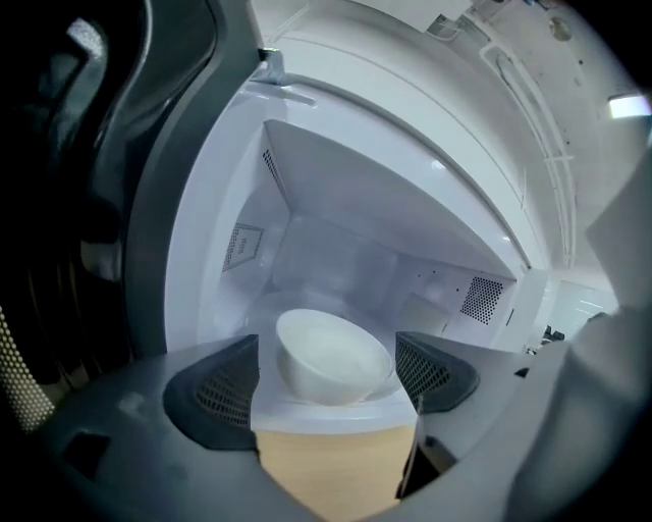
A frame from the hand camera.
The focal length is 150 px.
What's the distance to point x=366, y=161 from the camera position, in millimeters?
73 mm
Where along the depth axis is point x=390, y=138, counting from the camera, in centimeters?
6.6 cm
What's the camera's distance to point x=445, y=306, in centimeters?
20.2 cm
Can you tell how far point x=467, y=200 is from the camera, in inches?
3.3 in
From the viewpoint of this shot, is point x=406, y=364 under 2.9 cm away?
No
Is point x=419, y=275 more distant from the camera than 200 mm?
Yes
